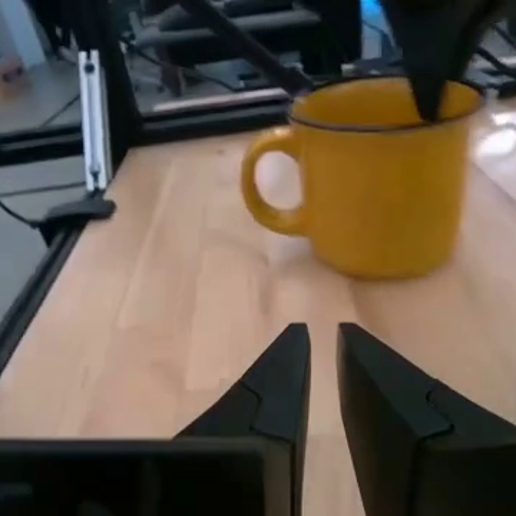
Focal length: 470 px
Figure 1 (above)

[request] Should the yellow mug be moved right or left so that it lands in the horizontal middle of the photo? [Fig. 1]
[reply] Left
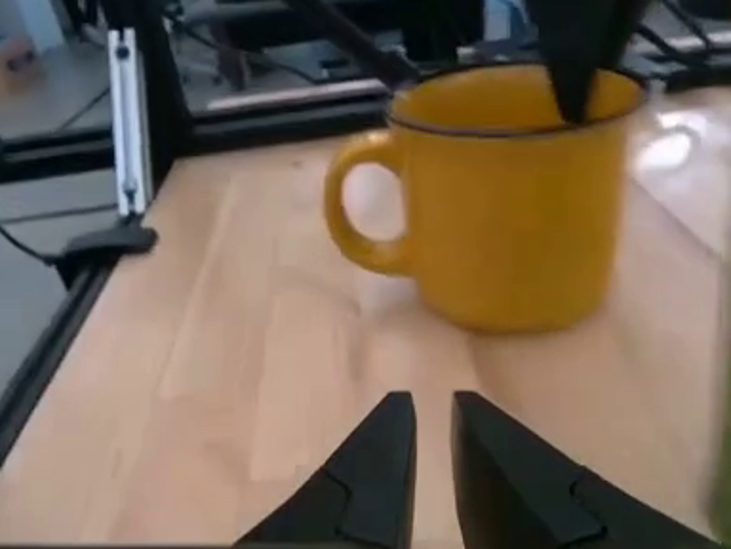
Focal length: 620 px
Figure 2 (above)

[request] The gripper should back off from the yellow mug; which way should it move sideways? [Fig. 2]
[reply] Left
